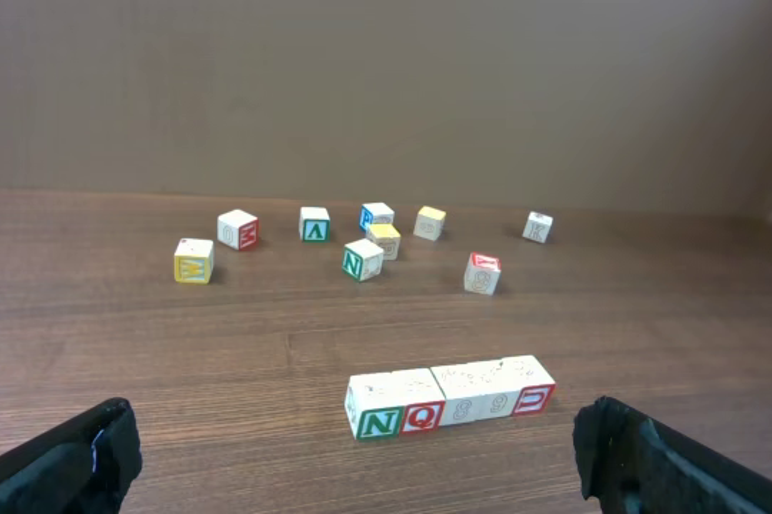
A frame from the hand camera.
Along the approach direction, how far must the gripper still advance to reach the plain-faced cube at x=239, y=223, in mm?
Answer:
374 mm
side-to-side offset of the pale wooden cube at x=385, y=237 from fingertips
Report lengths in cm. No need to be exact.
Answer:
2 cm to the right
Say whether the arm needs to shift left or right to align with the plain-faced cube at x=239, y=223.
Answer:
left
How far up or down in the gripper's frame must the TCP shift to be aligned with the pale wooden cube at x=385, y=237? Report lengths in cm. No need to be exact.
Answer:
13 cm down
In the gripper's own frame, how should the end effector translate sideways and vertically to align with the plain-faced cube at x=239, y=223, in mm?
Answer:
131 mm to the left, 106 mm down
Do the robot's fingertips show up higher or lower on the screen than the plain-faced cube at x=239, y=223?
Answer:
lower
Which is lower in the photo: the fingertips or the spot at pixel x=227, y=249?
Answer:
the fingertips
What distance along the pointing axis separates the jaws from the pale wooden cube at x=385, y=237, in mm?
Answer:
389 mm
